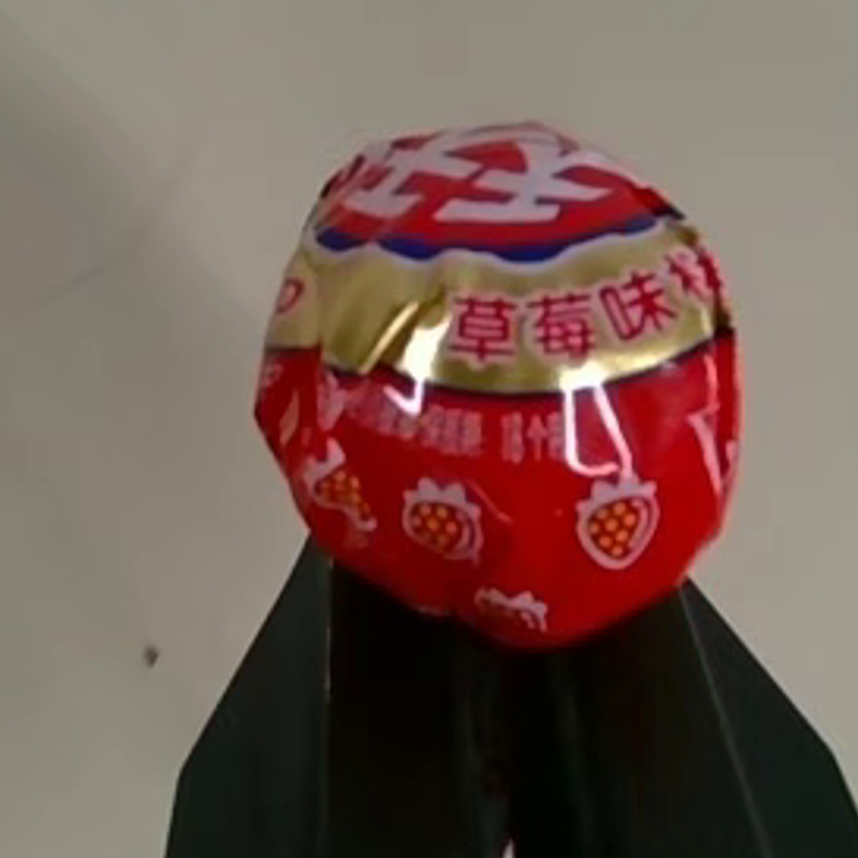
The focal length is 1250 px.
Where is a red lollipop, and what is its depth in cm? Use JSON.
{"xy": [498, 381], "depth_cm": 6.5}
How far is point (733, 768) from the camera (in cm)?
6.4
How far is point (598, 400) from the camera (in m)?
0.065
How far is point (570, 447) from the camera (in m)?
0.064
